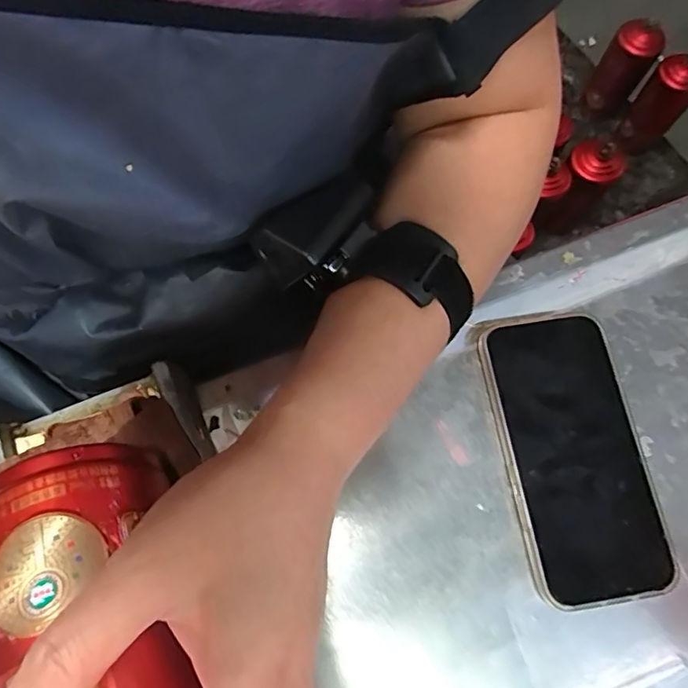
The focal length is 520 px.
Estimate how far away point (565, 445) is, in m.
0.29
